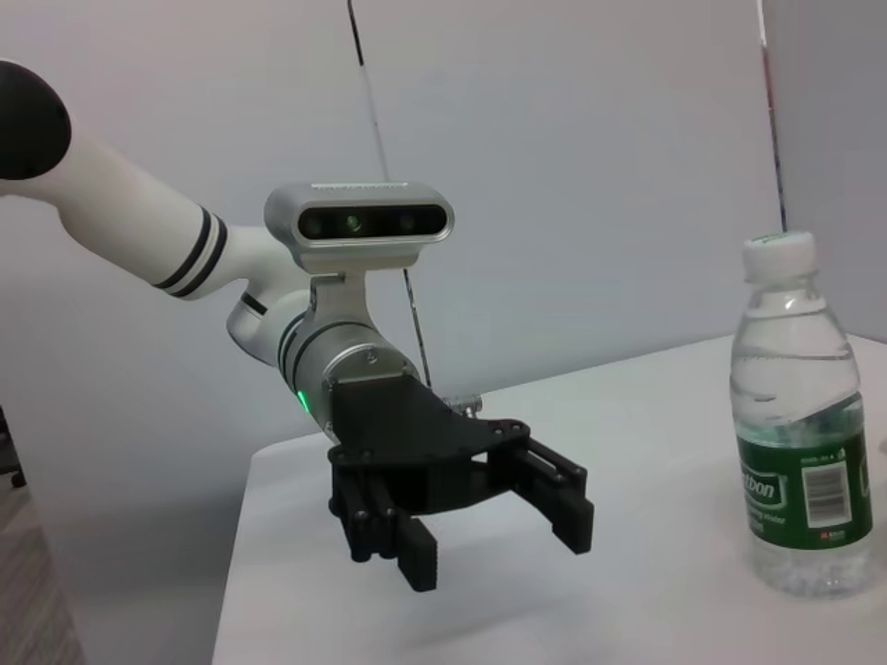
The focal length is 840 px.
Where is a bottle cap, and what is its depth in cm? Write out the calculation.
Position in the image: (778, 256)
Endpoints: (776, 235), (783, 280)
Size in pixels = sqrt((783 - 776)**2 + (280 - 235)**2) = 46 px
True size ~ 2.1 cm
Depth = focal length * true size / size in pixels = 840 * 2.1 / 46 = 38.3 cm
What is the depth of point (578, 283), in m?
0.891
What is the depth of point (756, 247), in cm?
39.4
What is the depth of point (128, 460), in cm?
83.2
